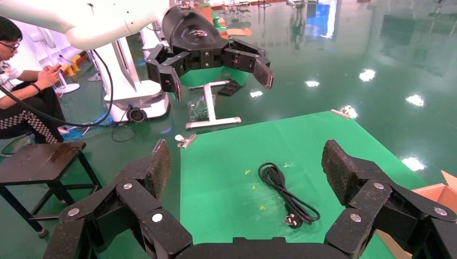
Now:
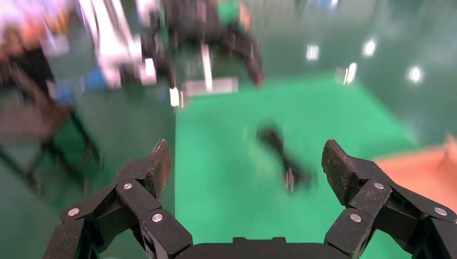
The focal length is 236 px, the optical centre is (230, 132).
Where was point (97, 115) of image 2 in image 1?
[105, 155]
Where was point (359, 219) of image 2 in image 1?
on the gripper
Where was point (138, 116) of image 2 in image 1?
hidden
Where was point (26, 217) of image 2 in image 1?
out of view
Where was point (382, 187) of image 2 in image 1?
on the gripper
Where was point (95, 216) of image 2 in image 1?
on the gripper
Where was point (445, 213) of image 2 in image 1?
on the gripper
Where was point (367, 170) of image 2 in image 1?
on the gripper
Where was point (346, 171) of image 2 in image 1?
on the gripper
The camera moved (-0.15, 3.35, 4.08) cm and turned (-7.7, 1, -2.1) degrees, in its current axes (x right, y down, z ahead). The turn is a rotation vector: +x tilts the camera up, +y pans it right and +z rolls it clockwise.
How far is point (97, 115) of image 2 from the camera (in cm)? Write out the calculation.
Match in image 1: (105, 155)
Lens distortion: small
With the camera's turn undone = (105, 155) rotated by (7.7, -1, 2.1) degrees = (100, 119)
Shift in y = 119 - 115 = 4 px, too small to triangulate
Estimated depth ~ 175.8 cm
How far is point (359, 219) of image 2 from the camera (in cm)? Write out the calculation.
Match in image 1: it moves with the camera, so can't triangulate
Estimated depth ~ 7.7 cm
